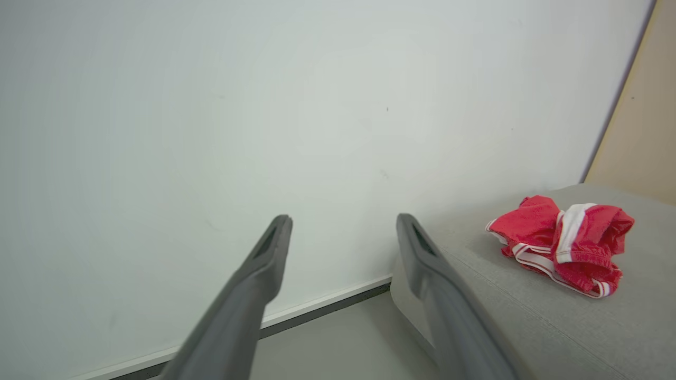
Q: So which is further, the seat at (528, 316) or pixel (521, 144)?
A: I'd go with pixel (521, 144).
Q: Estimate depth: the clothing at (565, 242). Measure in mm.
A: The clothing at (565, 242) sits about 411 millimetres away.
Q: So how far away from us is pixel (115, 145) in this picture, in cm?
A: 39.5 centimetres, roughly.
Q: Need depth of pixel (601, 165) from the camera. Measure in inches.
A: About 46.9 inches from the camera.
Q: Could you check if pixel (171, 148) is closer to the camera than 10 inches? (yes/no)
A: No.
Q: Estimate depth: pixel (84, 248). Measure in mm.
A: It's roughly 425 millimetres from the lens.
